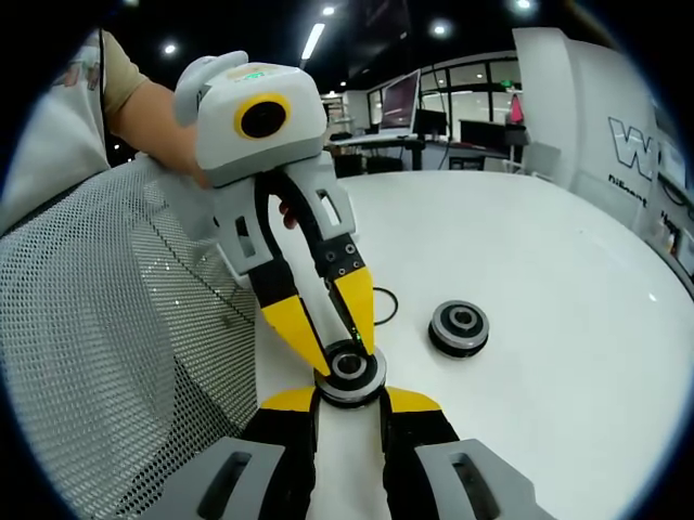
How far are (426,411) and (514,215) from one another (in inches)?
16.43

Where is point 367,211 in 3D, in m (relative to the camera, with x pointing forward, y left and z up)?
(0.357, -0.027, 0.099)

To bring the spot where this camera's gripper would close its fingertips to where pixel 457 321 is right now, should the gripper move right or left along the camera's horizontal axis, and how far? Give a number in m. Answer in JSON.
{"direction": "right", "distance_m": 0.068}

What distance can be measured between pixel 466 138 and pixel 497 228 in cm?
271.5

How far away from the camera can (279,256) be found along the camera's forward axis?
11.9cm

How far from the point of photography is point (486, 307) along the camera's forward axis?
0.563 ft

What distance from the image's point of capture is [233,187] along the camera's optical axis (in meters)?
0.117

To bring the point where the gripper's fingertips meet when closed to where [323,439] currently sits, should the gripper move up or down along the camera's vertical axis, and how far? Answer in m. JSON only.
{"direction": "down", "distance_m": 0.030}

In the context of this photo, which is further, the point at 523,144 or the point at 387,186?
the point at 523,144

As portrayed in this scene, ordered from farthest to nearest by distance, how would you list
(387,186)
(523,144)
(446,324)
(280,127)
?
1. (523,144)
2. (387,186)
3. (446,324)
4. (280,127)

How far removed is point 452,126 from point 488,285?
359.6 centimetres

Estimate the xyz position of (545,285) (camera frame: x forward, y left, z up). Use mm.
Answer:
(182, -213, -13)

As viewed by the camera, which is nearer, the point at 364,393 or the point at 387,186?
the point at 364,393

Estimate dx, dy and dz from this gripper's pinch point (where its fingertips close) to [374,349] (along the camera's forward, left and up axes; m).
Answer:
(0.005, -0.011, 0.017)

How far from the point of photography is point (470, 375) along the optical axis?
12.5 cm

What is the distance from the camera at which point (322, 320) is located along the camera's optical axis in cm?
17.9

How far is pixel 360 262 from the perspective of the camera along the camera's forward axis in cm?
12.5

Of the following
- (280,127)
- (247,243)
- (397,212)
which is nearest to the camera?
(280,127)

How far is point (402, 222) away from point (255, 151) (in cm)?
24.9

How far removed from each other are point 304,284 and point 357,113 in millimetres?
4709

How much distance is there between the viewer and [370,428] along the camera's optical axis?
0.350 ft

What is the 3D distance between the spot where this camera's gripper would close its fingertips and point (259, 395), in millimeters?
65

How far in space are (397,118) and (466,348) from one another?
2.576 feet

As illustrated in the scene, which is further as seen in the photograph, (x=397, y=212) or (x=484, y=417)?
(x=397, y=212)

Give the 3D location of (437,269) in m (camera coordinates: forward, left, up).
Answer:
(0.221, -0.089, 0.005)

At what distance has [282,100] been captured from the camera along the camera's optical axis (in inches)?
3.32

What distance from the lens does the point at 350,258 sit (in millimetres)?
124
